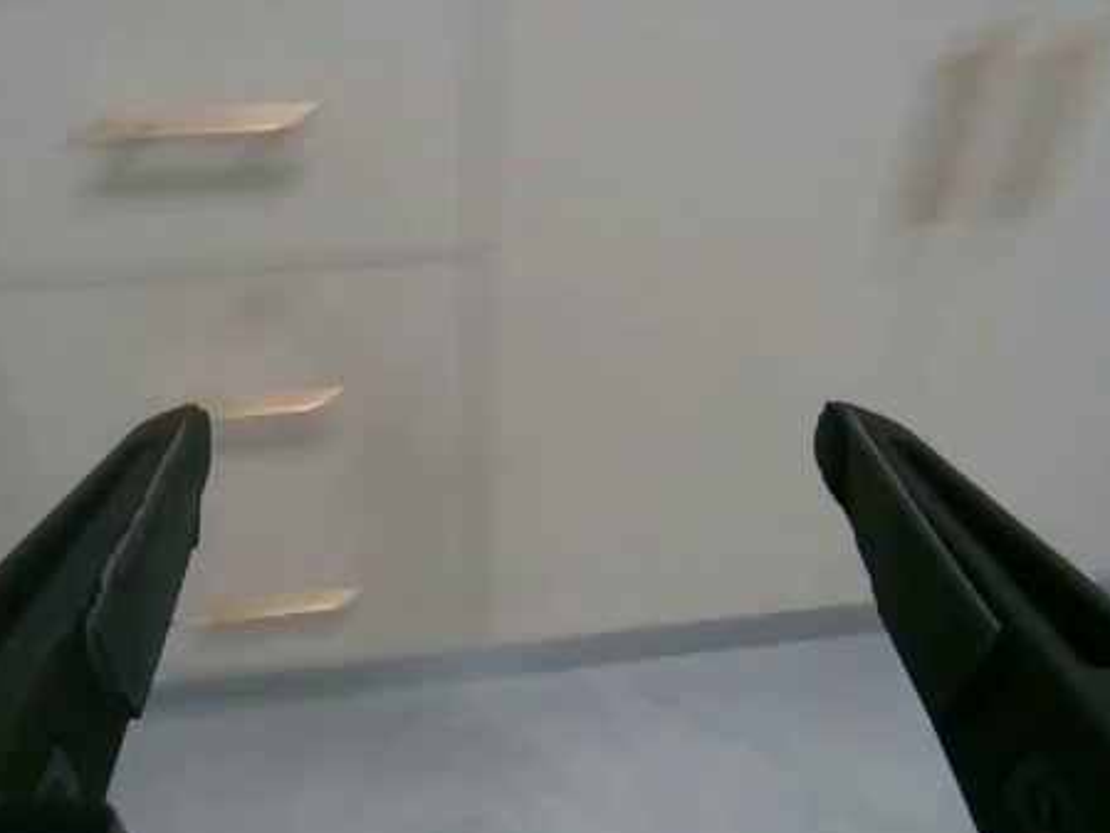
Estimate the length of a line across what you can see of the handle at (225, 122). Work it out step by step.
True span ≈ 15.9 cm
Endpoints: (82, 132), (306, 117)
Span in pixels = √((306 - 82)² + (132 - 117)²) = 225 px
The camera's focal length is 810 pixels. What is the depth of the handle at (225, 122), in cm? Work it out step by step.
Distance = focal length · true span / span in pixels = 810 · 15.9 / 225 = 57.2 cm
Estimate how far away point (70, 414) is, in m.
0.693
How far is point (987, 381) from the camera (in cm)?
87.9
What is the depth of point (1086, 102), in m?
0.710
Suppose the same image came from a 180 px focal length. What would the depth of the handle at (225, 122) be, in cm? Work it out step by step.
Distance = focal length · true span / span in pixels = 180 · 15.9 / 225 = 12.7 cm
